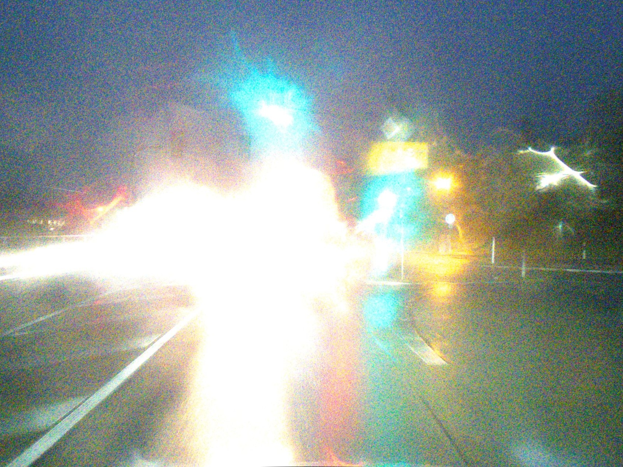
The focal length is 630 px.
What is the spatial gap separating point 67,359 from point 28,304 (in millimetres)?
6193

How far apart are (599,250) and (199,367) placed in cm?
3740

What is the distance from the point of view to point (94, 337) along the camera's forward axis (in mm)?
8835

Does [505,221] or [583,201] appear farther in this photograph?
[505,221]

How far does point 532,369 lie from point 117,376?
4.63m

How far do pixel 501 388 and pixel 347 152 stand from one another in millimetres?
17255

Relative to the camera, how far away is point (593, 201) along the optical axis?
143 feet

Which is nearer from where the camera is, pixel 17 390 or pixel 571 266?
pixel 17 390

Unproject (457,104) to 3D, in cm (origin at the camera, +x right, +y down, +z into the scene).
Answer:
(520, -440, 2239)

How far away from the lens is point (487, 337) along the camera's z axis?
30.2 ft

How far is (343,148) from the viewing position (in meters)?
23.1

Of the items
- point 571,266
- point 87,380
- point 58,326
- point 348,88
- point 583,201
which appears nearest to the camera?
point 87,380

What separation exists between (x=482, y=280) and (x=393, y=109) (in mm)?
6959

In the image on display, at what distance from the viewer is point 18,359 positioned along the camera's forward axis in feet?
23.7

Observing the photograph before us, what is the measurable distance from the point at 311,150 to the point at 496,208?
32039 mm

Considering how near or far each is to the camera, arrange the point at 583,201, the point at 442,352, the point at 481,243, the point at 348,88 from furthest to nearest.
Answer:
the point at 481,243 > the point at 583,201 > the point at 348,88 > the point at 442,352

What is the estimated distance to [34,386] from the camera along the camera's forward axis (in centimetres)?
611

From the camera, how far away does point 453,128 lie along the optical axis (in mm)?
22618

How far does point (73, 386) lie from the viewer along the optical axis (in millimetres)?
6199

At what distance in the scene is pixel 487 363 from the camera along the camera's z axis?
24.2 feet

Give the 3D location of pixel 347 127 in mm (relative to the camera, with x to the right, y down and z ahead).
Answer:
(1323, -3712, 22972)

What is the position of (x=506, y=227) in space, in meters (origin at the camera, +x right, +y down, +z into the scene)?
(14.51, -0.41, 46.72)

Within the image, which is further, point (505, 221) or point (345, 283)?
point (505, 221)
